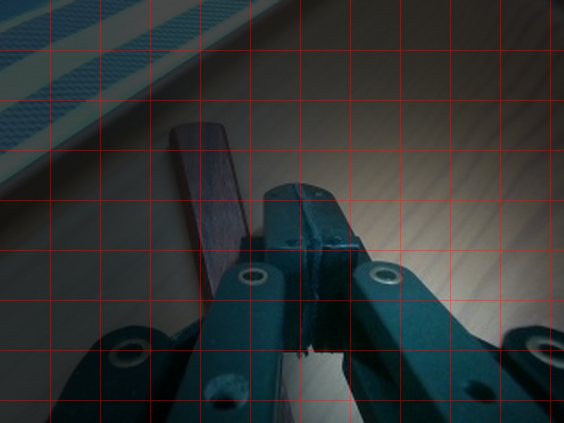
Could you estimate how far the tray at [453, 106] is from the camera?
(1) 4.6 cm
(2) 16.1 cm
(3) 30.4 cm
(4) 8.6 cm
2
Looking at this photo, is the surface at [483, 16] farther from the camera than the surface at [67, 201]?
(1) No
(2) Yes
2
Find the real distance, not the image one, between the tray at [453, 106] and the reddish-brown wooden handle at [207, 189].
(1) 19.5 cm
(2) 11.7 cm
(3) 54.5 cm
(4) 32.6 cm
2
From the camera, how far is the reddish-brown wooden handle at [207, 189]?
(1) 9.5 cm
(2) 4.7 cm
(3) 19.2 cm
1
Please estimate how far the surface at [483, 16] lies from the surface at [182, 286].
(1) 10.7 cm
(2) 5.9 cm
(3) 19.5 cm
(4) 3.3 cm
3
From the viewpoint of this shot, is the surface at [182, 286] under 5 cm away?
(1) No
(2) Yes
1
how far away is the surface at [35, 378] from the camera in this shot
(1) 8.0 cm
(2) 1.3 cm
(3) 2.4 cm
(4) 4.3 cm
1
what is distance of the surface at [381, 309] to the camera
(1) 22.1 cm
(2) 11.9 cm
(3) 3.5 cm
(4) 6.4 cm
4
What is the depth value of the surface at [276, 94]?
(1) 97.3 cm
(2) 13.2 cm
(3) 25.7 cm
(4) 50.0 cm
2
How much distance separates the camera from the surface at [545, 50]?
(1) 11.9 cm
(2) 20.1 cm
2
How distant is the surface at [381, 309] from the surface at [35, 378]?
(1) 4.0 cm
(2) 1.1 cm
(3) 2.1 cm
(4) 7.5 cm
4
